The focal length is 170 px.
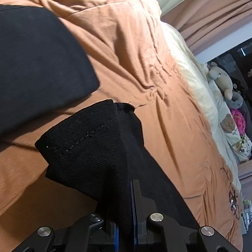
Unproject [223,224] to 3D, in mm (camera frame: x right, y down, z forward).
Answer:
(427, 410, 525)

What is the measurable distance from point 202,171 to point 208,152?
177mm

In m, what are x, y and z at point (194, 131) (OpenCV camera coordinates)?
(0.268, 0.019, 0.614)

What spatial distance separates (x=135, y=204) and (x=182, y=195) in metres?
0.35

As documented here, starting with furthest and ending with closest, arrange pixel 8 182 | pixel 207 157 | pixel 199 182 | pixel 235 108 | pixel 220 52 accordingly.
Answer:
pixel 235 108, pixel 220 52, pixel 207 157, pixel 199 182, pixel 8 182

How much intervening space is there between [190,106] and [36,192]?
0.77 m

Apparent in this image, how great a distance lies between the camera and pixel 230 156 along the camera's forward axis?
4.087ft

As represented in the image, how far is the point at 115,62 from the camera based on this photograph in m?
0.40

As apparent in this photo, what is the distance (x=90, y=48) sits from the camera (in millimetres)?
342

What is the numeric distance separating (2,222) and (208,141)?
2.792ft

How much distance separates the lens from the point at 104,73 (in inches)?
14.18

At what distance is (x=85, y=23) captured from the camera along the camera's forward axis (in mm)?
324

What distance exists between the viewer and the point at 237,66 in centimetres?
175.1

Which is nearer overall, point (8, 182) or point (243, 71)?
point (8, 182)

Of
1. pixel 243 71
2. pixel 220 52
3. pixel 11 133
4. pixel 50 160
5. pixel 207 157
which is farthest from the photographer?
pixel 243 71

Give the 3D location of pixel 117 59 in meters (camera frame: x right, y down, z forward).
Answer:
(-0.021, -0.176, 0.409)

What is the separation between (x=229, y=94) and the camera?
134.0 cm

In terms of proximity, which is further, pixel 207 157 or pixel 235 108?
pixel 235 108

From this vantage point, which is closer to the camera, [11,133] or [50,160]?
[50,160]

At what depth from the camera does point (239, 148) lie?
1455mm

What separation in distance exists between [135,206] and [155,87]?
0.46 m

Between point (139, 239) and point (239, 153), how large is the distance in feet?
6.13

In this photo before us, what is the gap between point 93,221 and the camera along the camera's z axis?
0.239ft
